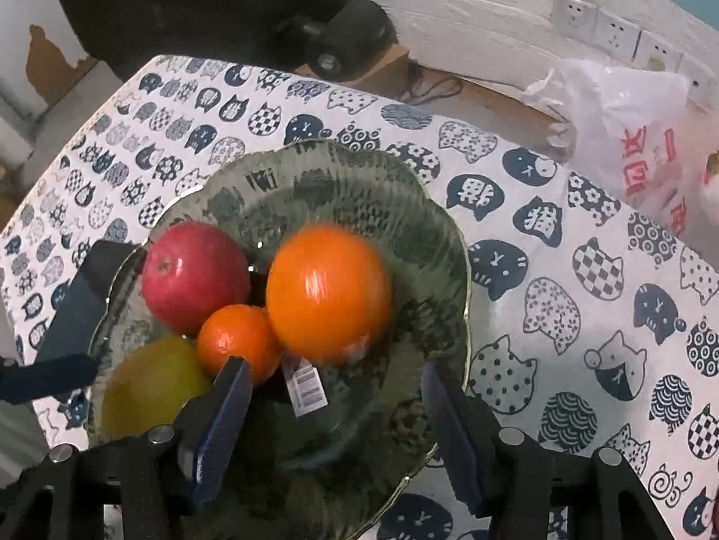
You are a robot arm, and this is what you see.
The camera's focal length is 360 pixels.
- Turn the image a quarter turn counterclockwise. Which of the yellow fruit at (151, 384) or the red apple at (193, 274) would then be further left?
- the red apple
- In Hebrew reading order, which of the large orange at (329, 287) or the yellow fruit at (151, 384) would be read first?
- the large orange
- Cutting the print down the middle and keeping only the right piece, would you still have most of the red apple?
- no
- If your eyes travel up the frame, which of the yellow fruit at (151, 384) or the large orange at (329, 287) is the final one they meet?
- the large orange
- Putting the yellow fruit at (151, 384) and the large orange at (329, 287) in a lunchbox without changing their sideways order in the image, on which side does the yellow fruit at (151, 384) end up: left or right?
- left
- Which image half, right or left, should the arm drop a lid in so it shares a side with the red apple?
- left
